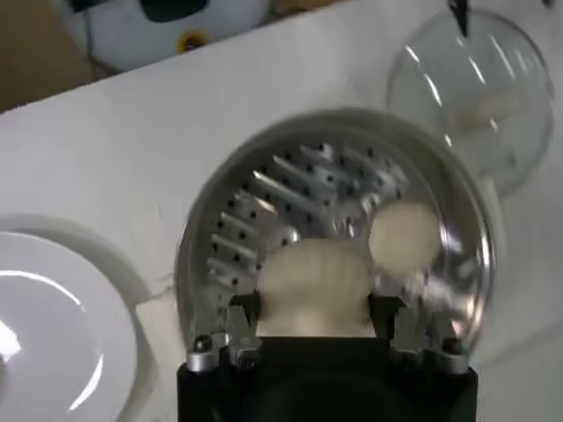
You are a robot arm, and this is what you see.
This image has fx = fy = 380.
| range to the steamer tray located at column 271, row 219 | 0.38 m |
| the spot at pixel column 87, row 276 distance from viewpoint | 0.47 m |
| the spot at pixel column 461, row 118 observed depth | 0.55 m |
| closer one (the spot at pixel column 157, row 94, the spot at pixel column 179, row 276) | the spot at pixel column 179, row 276 |
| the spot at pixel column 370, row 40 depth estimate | 0.53 m |
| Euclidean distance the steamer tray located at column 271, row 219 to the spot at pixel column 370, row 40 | 0.32 m |
